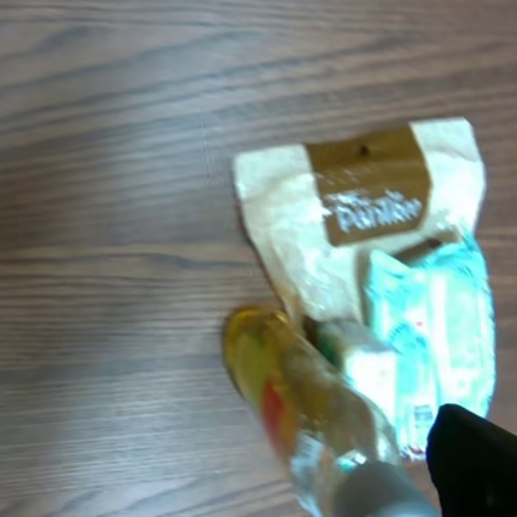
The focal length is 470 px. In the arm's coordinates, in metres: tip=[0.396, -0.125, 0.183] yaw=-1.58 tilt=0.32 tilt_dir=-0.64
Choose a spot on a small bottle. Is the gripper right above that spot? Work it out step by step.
Small bottle: at (329, 430)
Going straight down, the gripper lands at: (138, 253)
Offset right in the image ≈ 0.064 m
Offset up in the image ≈ -0.046 m
Image right, in the arm's axes = (cos(yaw), sin(yaw)) = (cos(-1.58), sin(-1.58)) = (-0.009, -1.000)
Image up, in the arm's axes = (-sin(yaw), cos(yaw)) = (1.000, -0.009)
Move = offset right * image right + offset up * image up = 0.064 * (-0.009, -1.000) + (-0.046) * (1.000, -0.009) = (-0.047, -0.064) m
Target = tip + move = (0.396, -0.125) + (-0.047, -0.064) = (0.349, -0.189) m
Distance to move = sqrt((-0.047)^2 + (-0.064)^2) = 0.079 m
Lined up (within 0.02 m)? 0.079 >= 0.02, so no
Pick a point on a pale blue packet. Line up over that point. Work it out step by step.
Pale blue packet: at (431, 300)
Going straight down, the gripper lands at: (138, 253)
Offset right in the image ≈ 0.161 m
Offset up in the image ≈ -0.022 m
Image right, in the arm's axes = (cos(yaw), sin(yaw)) = (cos(-1.58), sin(-1.58)) = (-0.009, -1.000)
Image up, in the arm's axes = (-sin(yaw), cos(yaw)) = (1.000, -0.009)
Move = offset right * image right + offset up * image up = 0.161 * (-0.009, -1.000) + (-0.022) * (1.000, -0.009) = (-0.023, -0.161) m
Target = tip + move = (0.396, -0.125) + (-0.023, -0.161) = (0.373, -0.286) m
Distance to move = sqrt((-0.023)^2 + (-0.161)^2) = 0.163 m
Lined up already (within 0.02 m)? 0.163 >= 0.02, so no
